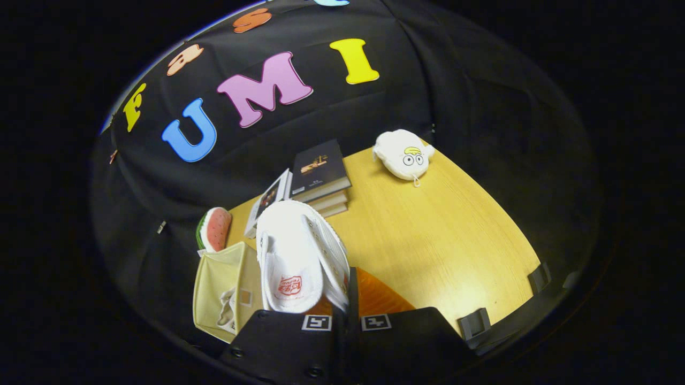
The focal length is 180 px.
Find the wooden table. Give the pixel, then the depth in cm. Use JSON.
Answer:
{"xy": [428, 235], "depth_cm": 36.1}

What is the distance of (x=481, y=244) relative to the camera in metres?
0.285

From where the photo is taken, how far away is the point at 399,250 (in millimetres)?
365

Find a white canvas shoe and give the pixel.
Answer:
(299, 256)

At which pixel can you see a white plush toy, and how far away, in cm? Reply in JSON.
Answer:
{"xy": [404, 155], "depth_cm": 46.2}

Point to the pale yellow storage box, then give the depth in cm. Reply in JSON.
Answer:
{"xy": [219, 283], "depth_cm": 31.8}

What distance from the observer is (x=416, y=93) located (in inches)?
27.29

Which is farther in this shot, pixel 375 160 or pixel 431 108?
pixel 431 108

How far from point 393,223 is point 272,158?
627mm

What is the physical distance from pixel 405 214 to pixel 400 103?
66.5 cm

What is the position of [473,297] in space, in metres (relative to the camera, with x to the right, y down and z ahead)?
(0.242, 0.217, 0.216)

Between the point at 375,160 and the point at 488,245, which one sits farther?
the point at 375,160

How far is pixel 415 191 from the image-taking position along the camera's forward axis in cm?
46.9

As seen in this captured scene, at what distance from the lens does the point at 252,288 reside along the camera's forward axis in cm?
24.7

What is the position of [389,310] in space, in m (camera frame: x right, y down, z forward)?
(0.023, 0.070, 0.075)

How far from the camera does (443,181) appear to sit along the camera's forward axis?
0.447 metres

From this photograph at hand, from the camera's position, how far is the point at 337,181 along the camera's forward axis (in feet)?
1.425

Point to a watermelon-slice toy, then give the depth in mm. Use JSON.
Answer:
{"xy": [215, 229], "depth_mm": 567}

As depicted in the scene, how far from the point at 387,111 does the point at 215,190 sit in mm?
989

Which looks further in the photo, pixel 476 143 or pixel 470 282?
pixel 476 143

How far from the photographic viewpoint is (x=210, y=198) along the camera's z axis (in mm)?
754

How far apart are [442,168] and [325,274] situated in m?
0.514
